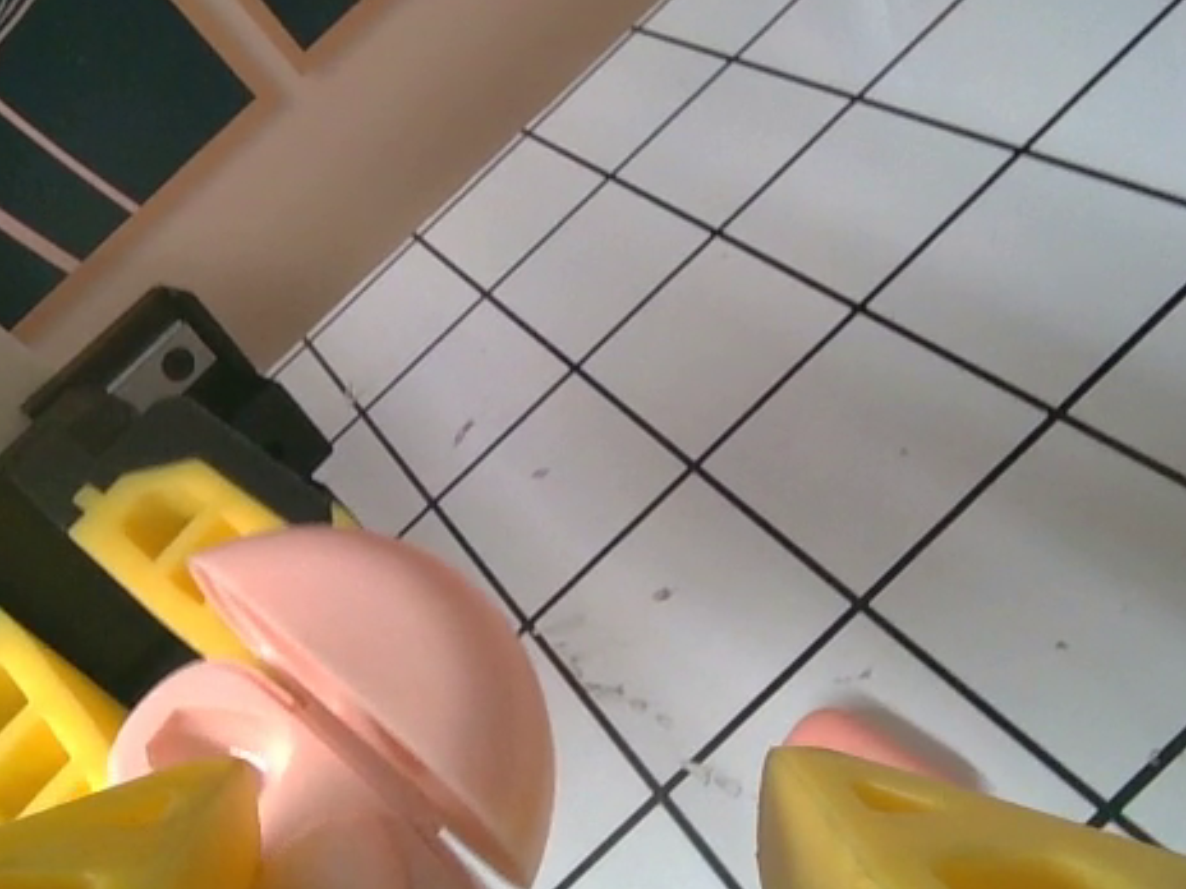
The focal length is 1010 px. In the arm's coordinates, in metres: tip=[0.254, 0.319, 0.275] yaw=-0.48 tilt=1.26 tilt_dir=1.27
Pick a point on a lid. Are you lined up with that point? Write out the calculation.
Lid: at (397, 655)
Going straight down, the gripper lands at: (507, 807)
Error right in the image ≈ 0.000 m
Error up in the image ≈ 0.007 m
Image right, in the arm's axes = (cos(yaw), sin(yaw)) = (cos(-0.48), sin(-0.48)) = (0.887, -0.462)
Image up, in the arm's axes = (-sin(yaw), cos(yaw)) = (0.462, 0.887)
Move = error right · image right + error up · image up = 0.000 · (0.887, -0.462) + 0.007 · (0.462, 0.887) = (0.003, 0.006) m
Goal = tip + move = (0.254, 0.319) + (0.003, 0.006) = (0.257, 0.325) m
Distance to move = √(0.003² + 0.006²) = 0.007 m
Lined up (within 0.02 m)? 0.007 < 0.02, so yes
